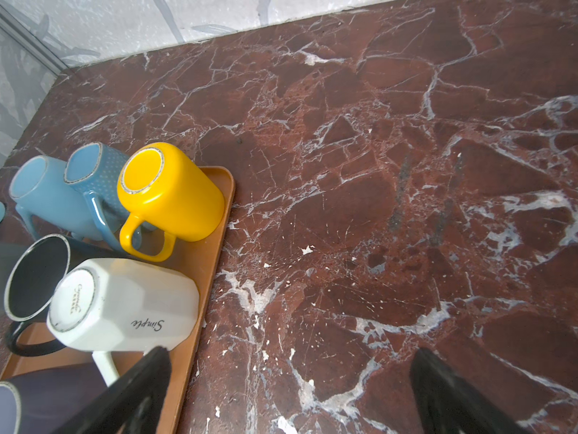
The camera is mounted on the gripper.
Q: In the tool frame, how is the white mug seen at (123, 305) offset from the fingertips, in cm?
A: 13.2 to the left, 6.2 down, 8.9 forward
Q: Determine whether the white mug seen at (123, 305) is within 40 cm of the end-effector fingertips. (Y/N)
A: Y
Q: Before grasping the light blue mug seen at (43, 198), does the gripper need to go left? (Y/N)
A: Y
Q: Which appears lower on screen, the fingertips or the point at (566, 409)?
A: the point at (566, 409)
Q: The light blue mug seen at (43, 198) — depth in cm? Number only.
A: 28.8
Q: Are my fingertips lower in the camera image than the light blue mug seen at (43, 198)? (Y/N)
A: Y
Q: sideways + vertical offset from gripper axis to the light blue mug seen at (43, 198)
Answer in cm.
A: 28.3 to the left, 2.1 down
